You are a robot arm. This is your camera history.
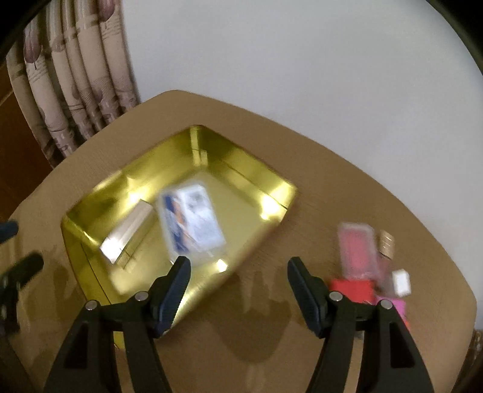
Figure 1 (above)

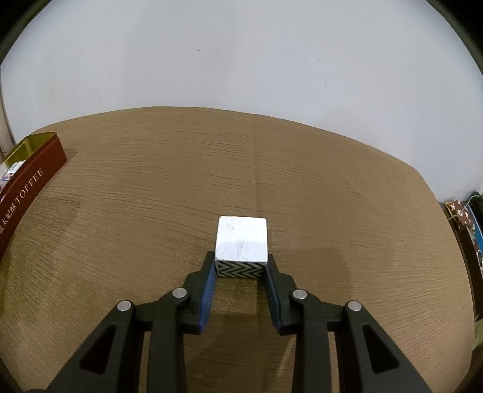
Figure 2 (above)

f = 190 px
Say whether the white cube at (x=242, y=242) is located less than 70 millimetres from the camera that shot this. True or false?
False
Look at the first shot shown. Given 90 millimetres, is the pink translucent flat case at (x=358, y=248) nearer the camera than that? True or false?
False
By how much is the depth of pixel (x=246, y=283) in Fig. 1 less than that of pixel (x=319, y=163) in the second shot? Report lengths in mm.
37 millimetres
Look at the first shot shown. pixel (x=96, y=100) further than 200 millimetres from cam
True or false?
True
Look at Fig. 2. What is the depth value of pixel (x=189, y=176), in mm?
Around 184 millimetres
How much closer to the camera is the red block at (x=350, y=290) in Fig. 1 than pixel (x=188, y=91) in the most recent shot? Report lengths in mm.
111 millimetres
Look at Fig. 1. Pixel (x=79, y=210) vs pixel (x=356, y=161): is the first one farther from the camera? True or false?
False
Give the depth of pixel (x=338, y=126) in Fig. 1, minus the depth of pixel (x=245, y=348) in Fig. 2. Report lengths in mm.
194 millimetres
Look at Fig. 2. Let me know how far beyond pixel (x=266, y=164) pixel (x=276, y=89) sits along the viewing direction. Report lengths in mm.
Around 69 millimetres
